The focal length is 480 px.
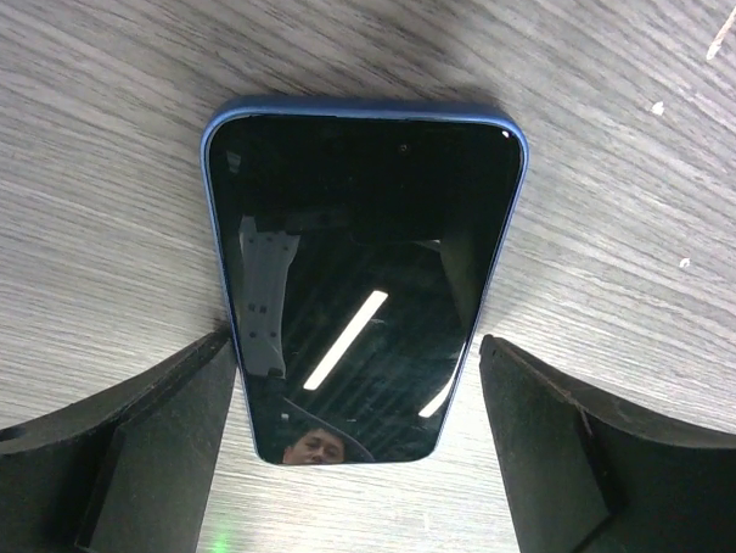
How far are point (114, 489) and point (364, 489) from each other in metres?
0.17

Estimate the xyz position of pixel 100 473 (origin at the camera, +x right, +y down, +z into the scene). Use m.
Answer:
(-0.041, 0.030, 0.071)

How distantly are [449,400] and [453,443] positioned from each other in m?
0.05

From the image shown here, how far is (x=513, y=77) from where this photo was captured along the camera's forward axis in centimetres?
10.3

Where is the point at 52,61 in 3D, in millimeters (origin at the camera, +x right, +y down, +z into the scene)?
(-62, -42, 94)

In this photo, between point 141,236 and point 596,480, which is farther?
point 141,236

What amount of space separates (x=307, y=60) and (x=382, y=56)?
15mm

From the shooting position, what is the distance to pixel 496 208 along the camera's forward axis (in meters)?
0.11

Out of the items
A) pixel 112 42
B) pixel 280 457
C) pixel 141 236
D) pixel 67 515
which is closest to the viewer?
pixel 67 515

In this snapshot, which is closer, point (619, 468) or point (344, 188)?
point (619, 468)

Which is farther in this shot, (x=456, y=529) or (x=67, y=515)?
(x=456, y=529)

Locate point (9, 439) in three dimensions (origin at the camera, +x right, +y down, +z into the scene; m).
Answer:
(-0.051, 0.023, 0.067)

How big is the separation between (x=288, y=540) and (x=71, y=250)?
0.20 m

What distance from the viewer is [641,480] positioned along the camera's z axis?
0.06 metres

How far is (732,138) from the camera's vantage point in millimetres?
117

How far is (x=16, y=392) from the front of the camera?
158 mm

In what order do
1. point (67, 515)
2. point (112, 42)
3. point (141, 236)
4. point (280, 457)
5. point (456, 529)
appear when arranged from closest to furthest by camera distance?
point (67, 515) < point (112, 42) < point (141, 236) < point (280, 457) < point (456, 529)

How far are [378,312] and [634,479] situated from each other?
7.9 cm

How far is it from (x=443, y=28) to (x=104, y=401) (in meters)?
0.10

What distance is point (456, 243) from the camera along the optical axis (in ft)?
0.39

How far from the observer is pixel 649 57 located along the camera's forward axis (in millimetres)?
102

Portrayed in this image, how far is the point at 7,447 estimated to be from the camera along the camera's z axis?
0.195 feet

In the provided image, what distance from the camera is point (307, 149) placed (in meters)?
0.10
